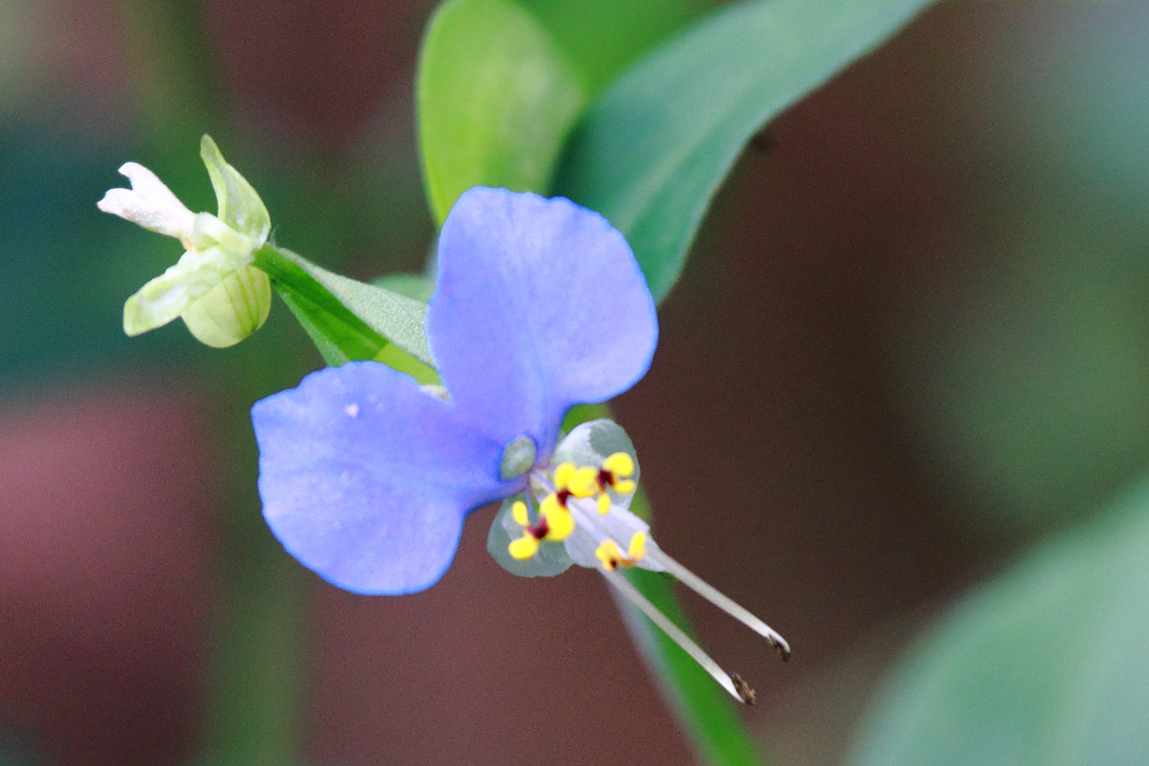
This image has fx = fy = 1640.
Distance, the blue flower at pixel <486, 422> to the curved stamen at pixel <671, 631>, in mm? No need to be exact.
Just about 15 millimeters.

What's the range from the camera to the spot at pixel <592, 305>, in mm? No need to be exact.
Roughly 69 millimeters from the viewpoint.

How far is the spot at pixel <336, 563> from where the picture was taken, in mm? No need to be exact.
Roughly 66 millimeters from the viewpoint.

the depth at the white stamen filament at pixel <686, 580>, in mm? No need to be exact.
Depth: 73 millimeters.

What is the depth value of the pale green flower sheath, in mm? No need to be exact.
67 millimeters, roughly.

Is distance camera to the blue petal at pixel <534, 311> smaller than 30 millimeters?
No

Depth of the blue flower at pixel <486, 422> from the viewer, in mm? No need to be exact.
70 millimeters.

